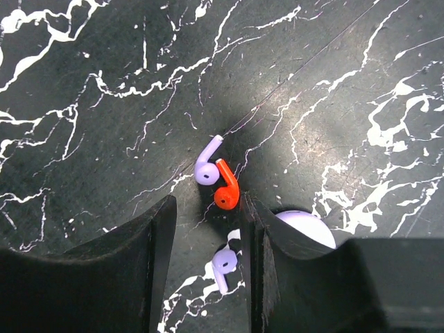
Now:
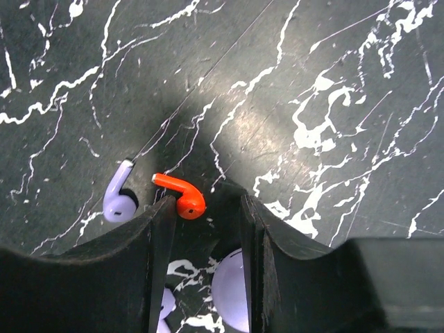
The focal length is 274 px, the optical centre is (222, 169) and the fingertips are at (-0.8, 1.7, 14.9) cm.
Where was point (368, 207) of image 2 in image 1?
[433, 212]
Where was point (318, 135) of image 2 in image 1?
[390, 136]
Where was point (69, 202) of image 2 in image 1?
[167, 163]
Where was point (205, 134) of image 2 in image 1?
[287, 122]
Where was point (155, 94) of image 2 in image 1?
[250, 84]
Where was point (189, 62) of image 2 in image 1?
[283, 59]
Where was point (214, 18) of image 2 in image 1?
[311, 24]
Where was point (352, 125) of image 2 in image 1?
[427, 130]
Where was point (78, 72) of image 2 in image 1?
[193, 60]
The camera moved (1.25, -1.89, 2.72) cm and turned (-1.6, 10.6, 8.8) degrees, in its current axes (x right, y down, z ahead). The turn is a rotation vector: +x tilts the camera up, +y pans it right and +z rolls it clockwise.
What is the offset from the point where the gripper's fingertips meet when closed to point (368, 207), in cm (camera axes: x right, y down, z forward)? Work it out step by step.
In image 1: (433, 212)
Lens distortion: small
Corrected for the turn = (433, 212) rotated by (1.6, -10.6, -8.8) degrees = (364, 174)
Disparity in y = 174 - 207 = -33 px
Pixels from centre = 174 - 169 = 5 px
Depth = (focal length * move down - pixels from centre * move ahead) / disparity = (274 * (-1.89) - 5 * 2.72) / (-33) = (-517.86 - 13.6) / (-33) = -531.46 / (-33) = 16.1 cm
Right of the camera = (x - centre x) * depth / focal length = (368 - 222) * 16.1 / 274 = 8.6 cm
Down from the camera = (y - centre y) * depth / focal length = (207 - 169) * 16.1 / 274 = 2.2 cm
From the fingertips = (right, down, depth) - fingertips = (8.6, 2.2, 16.1) - (-0.8, 1.7, 14.9) = (9.4, 0.5, 1.2) cm
Would the fingertips close on that exact spot? no
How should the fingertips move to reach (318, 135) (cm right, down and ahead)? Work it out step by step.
In image 1: (390, 136)
Lens distortion: small
Corrected for the turn = (390, 136) rotated by (1.6, -10.6, -8.8) degrees = (321, 112)
Disparity in y = 112 - 135 = -23 px
Pixels from centre = 112 - 169 = -57 px
Depth = (focal length * move down - pixels from centre * move ahead) / disparity = (274 * (-1.89) - (-57) * 2.72) / (-23) = (-517.86 - (-155.04)) / (-23) = -362.82 / (-23) = 15.8 cm
Right of the camera = (x - centre x) * depth / focal length = (318 - 222) * 15.8 / 274 = 5.5 cm
Down from the camera = (y - centre y) * depth / focal length = (135 - 169) * 15.8 / 274 = -2.0 cm
From the fingertips = (right, down, depth) - fingertips = (5.5, -2.0, 15.8) - (-0.8, 1.7, 14.9) = (6.3, -3.7, 0.9) cm
Would the fingertips close on that exact spot? no
